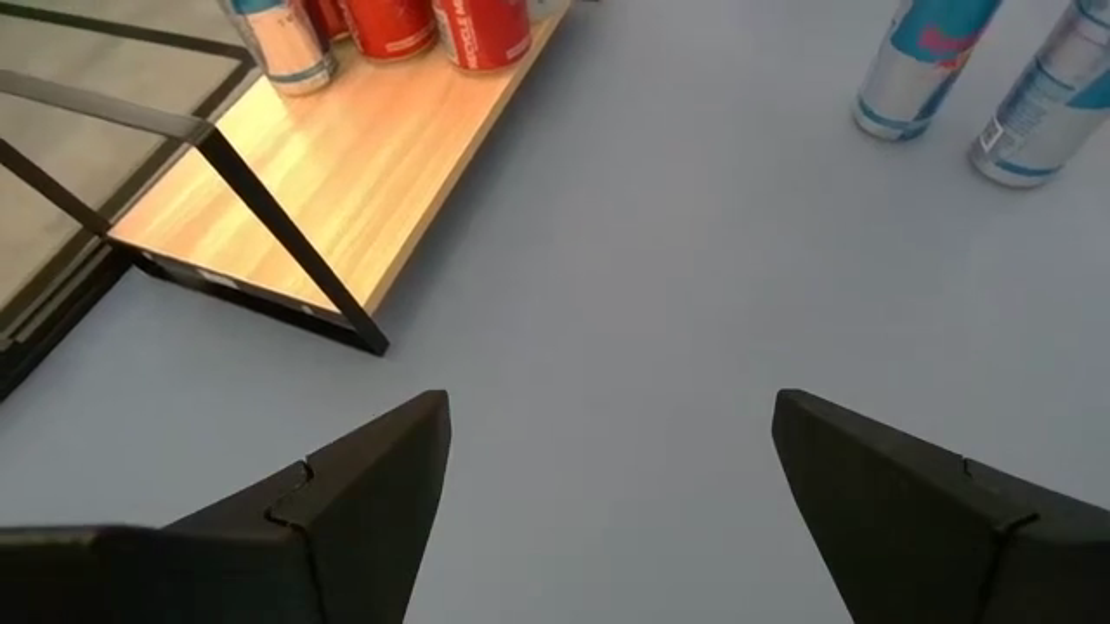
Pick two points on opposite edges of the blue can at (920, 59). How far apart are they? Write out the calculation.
Real span ~ 5.1 cm
Edges: (884, 38), (955, 79)
Span in the image = sqrt((955 - 884)**2 + (79 - 38)**2) = 82 px
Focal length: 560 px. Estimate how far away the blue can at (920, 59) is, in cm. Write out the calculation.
Distance from the camera = focal length * real span / span in the image = 560 * 5.1 / 82 = 34.8 cm
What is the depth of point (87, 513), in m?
0.307
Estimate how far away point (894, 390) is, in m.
0.306
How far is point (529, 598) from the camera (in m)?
0.266
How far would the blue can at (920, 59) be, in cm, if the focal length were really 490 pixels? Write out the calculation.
Distance from the camera = focal length * real span / span in the image = 490 * 5.1 / 82 = 30.5 cm
